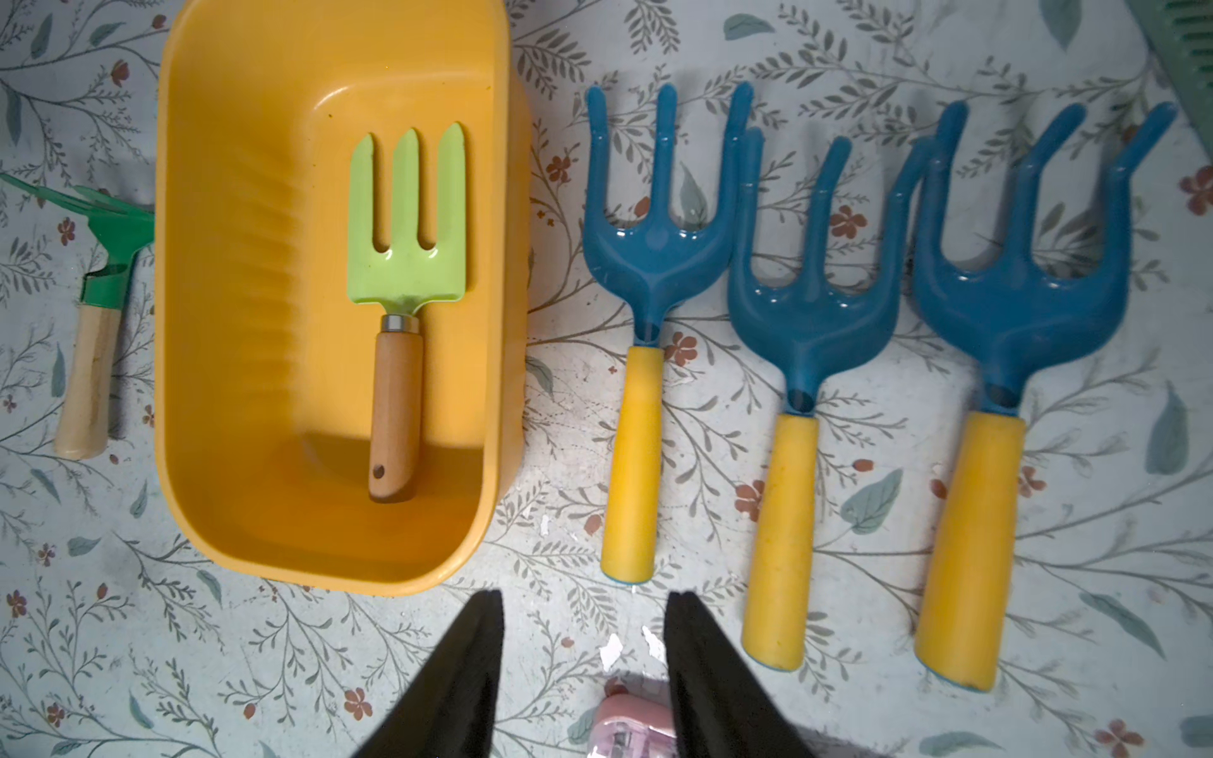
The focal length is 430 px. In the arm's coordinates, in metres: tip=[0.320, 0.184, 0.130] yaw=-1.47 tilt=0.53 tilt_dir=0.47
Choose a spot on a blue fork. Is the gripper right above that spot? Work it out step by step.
Blue fork: at (1025, 319)
Going straight down, the gripper lands at: (638, 495)
Gap right in the image ≈ 0.156 m
Gap up in the image ≈ 0.074 m
Image right, in the arm's axes = (cos(yaw), sin(yaw)) = (cos(-1.47), sin(-1.47)) = (0.101, -0.995)
Image up, in the arm's axes = (-sin(yaw), cos(yaw)) = (0.995, 0.101)
Move = gap right × image right + gap up × image up = 0.156 × (0.101, -0.995) + 0.074 × (0.995, 0.101) = (0.089, -0.148) m
New position = tip + move = (0.320, 0.184) + (0.089, -0.148) = (0.409, 0.036) m
Distance to move = √(0.089² + (-0.148)²) = 0.173 m
Lined up (within 0.02 m)? 0.173 ≥ 0.02, so no
